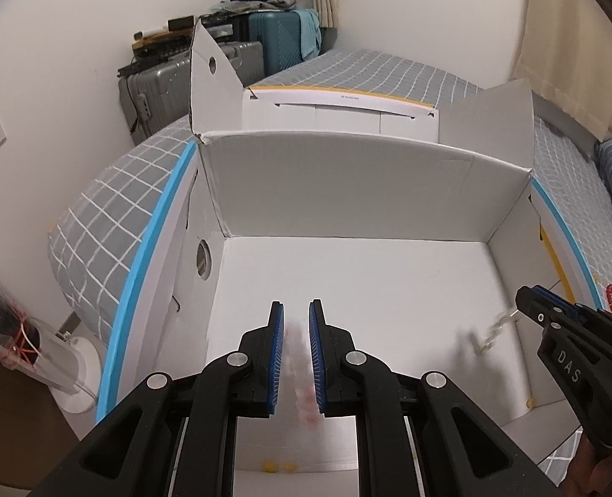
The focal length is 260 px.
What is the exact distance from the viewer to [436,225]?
0.259 meters

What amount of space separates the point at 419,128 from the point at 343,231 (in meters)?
0.281

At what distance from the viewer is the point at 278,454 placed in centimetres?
14.7

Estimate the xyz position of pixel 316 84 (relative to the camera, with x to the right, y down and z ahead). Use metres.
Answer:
(0.037, -0.492, 0.669)

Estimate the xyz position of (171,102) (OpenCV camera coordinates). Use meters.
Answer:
(-0.339, -0.375, 0.518)

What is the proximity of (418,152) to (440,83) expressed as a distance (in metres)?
0.931

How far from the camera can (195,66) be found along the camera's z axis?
16.3cm

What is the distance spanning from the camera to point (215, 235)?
0.235 meters

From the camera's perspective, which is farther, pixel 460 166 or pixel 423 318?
pixel 423 318

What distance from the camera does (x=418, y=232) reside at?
268 mm

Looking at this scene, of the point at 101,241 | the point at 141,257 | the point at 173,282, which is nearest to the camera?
the point at 141,257

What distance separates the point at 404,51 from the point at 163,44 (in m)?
0.996

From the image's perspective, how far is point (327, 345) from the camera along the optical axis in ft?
0.273

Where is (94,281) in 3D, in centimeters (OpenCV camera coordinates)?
(-24.8, 3.9, 22.8)

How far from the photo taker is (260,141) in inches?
7.16

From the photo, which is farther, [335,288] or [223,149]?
[335,288]

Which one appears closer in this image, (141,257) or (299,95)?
(141,257)

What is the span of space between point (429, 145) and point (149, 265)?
0.215 metres

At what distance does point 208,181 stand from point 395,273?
0.197m

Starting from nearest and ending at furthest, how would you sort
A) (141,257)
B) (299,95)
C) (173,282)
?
1. (141,257)
2. (173,282)
3. (299,95)

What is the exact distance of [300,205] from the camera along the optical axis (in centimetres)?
23.6

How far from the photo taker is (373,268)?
25.2cm

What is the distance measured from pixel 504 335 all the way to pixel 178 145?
21.11 inches
